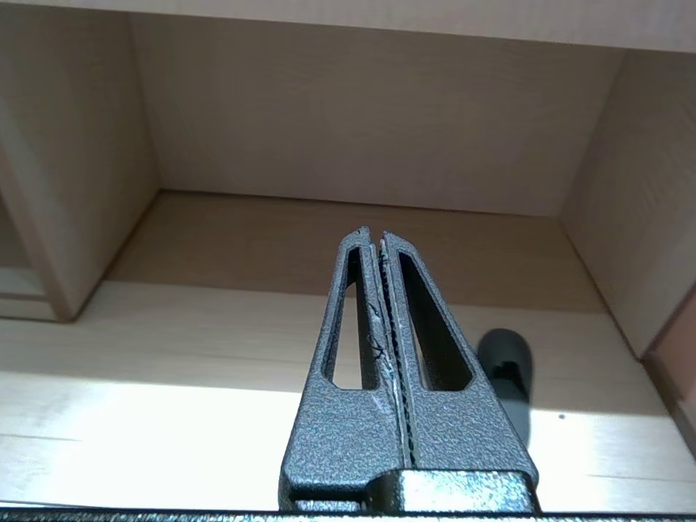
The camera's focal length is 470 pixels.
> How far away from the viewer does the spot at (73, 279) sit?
Approximately 932mm.
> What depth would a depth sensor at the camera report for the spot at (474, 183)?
About 1294mm.
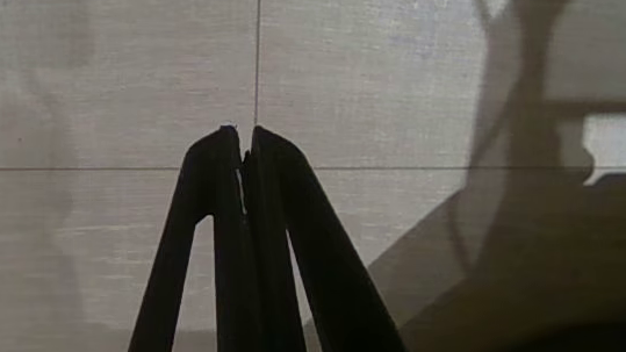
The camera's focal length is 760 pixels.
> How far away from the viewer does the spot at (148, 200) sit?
Approximately 468mm.
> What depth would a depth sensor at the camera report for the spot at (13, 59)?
About 425mm.
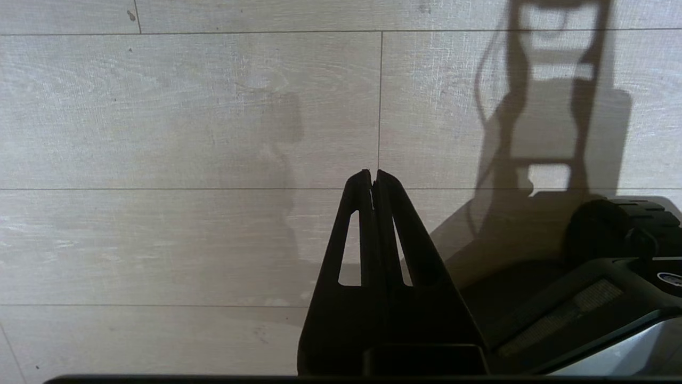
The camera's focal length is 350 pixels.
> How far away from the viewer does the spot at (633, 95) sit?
Approximately 421mm.
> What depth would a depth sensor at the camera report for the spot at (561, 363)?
About 270mm.
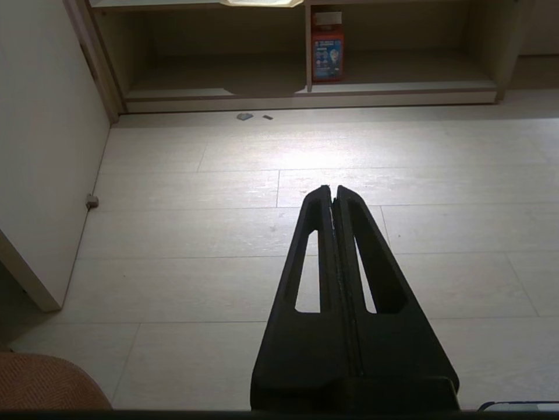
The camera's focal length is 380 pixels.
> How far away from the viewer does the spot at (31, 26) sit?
Approximately 1064mm.
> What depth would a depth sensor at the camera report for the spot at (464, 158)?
About 1278mm.
